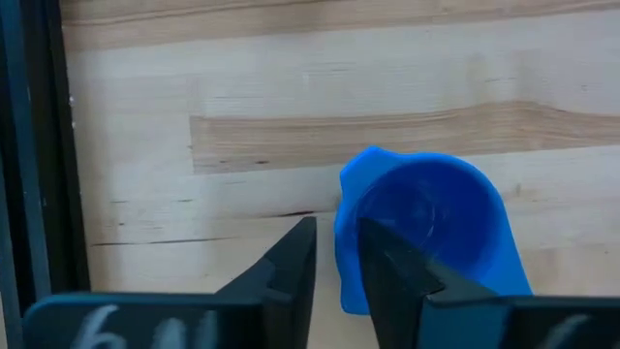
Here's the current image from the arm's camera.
Is the blue cup seen at (x=425, y=228) located on the left relative to the gripper in this image? Return a boolean. -> False
